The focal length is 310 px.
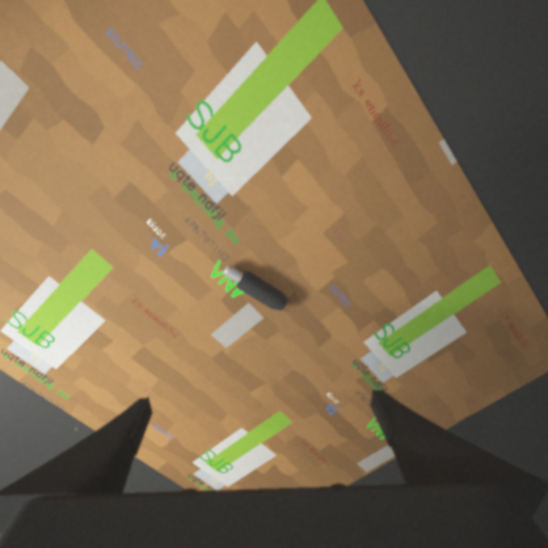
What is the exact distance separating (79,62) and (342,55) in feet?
0.50

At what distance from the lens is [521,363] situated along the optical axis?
0.927 feet

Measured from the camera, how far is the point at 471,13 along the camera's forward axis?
196 millimetres

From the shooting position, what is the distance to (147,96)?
0.635 ft

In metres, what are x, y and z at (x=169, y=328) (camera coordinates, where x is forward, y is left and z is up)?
(0.245, 0.086, -0.046)

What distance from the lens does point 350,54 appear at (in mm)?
196

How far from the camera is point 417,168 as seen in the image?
0.724 ft

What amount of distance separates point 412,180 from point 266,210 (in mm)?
100

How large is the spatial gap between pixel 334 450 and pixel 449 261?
0.683 feet

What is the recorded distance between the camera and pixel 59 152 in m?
0.20

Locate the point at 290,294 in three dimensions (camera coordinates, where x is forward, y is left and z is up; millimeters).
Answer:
(243, -12, -18)

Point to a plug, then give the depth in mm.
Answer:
[257,289], 224 mm

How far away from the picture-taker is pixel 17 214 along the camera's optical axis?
20.8cm

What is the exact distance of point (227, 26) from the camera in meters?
0.19
